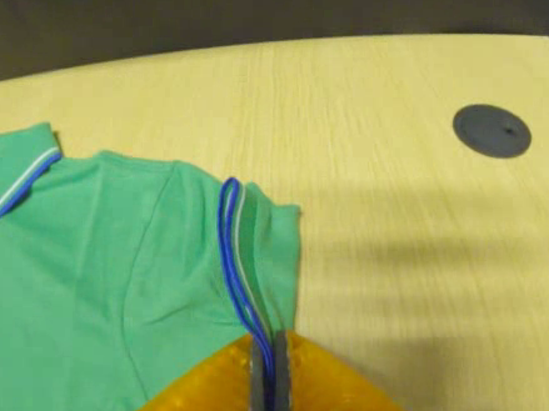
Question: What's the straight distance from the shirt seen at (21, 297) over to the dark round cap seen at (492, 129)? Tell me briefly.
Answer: Straight line: 30.1 cm.

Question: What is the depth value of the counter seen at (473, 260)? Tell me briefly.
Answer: The depth is 17.3 cm.

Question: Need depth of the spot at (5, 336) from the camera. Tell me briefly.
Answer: Around 16.0 cm.

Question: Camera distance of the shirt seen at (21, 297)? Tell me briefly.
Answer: That's 17.7 cm.

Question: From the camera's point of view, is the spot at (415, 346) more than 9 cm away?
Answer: Yes.

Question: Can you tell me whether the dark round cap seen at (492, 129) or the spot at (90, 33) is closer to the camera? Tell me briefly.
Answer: That would be the dark round cap seen at (492, 129).

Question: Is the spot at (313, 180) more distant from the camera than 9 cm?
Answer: Yes.

